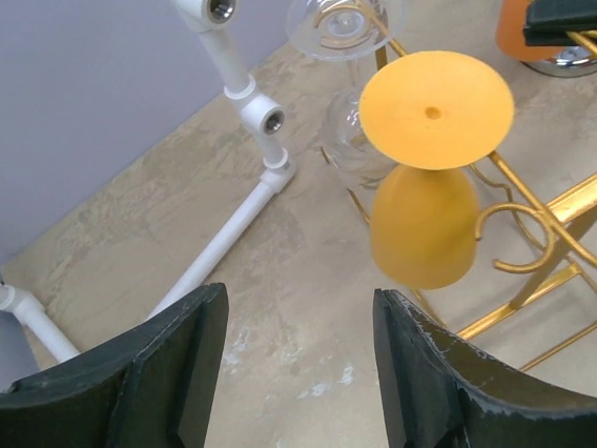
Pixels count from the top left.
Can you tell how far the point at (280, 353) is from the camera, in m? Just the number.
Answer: 0.54
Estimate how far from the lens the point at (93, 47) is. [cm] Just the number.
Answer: 56
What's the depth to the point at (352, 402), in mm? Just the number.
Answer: 497
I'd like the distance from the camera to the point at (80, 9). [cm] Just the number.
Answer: 52
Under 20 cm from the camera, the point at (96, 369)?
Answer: Yes
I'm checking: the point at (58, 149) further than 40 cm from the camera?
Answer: Yes
